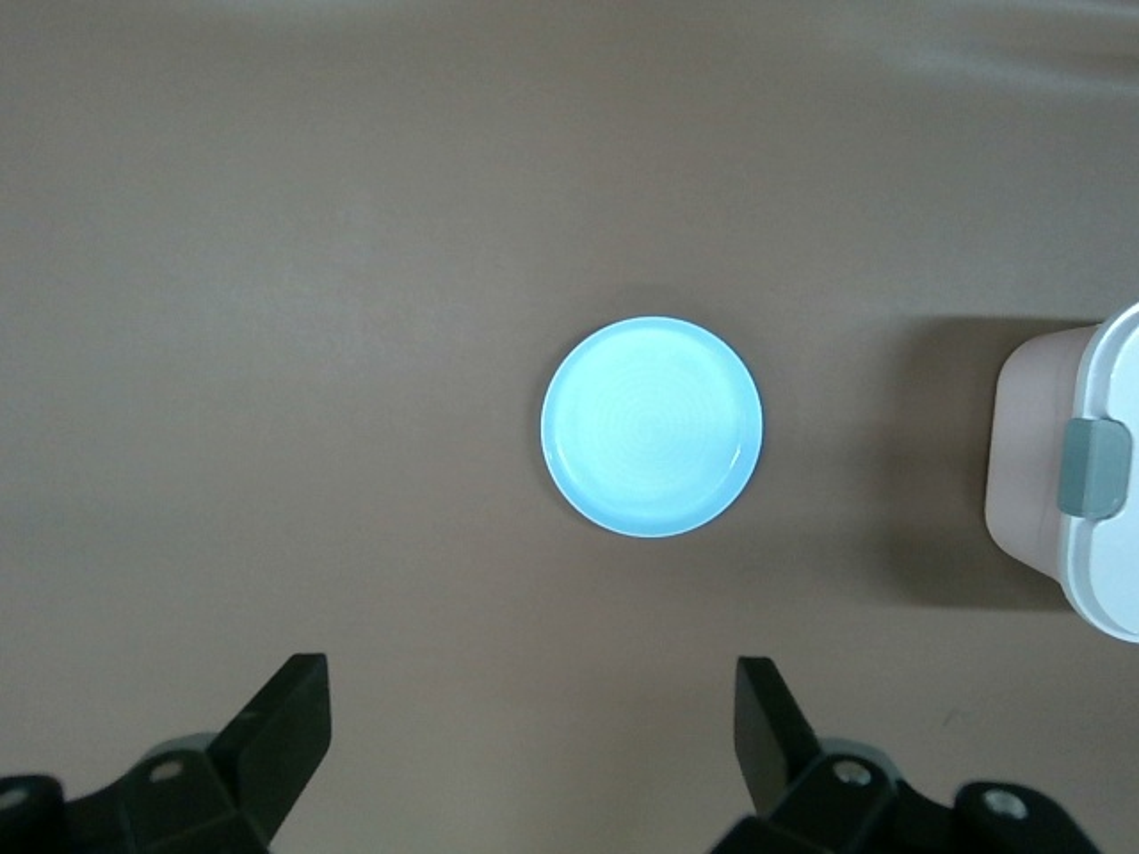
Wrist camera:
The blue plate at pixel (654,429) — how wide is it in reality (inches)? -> 7.4
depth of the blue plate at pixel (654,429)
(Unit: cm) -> 59.3
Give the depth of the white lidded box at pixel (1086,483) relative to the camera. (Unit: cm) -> 44.8
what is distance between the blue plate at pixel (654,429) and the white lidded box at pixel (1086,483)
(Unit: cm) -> 30.7
